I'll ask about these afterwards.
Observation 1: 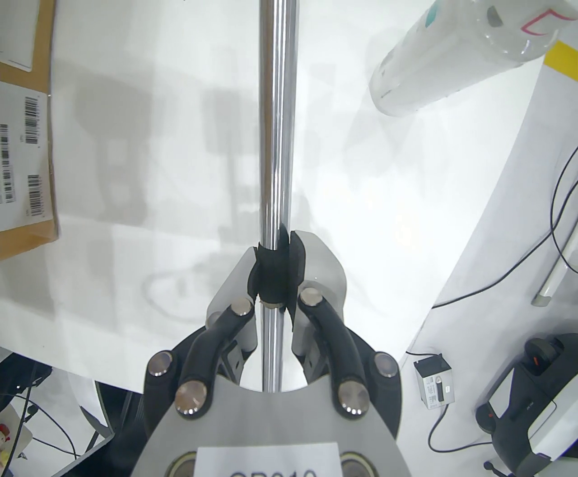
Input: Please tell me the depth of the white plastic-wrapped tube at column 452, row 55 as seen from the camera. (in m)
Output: about 0.075 m
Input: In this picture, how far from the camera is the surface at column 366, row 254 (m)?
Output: about 0.187 m
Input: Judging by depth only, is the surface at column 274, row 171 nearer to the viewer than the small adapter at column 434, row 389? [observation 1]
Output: yes
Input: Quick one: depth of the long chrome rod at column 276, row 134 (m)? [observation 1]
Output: about 0.095 m
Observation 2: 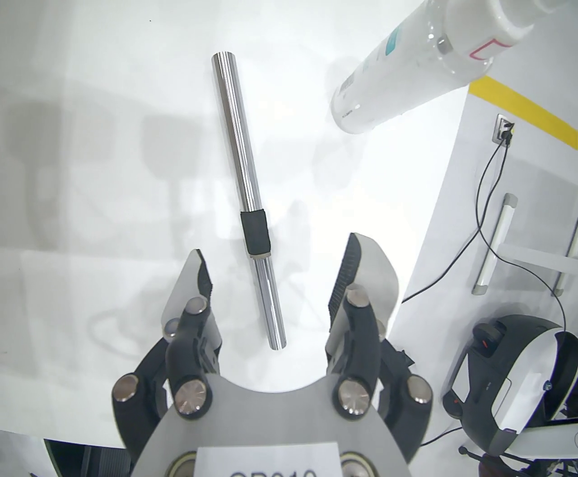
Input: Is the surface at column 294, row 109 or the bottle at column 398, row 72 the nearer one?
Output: the bottle at column 398, row 72
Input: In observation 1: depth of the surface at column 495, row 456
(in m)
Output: about 0.998 m
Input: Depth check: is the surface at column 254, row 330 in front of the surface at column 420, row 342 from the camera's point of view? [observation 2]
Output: yes
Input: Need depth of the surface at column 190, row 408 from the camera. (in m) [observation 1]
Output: about 0.055 m
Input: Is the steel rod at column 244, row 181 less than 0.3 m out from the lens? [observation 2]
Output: yes
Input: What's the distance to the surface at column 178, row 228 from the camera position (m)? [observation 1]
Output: about 0.187 m
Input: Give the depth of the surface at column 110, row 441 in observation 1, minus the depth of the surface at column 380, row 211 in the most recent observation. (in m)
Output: 0.314 m
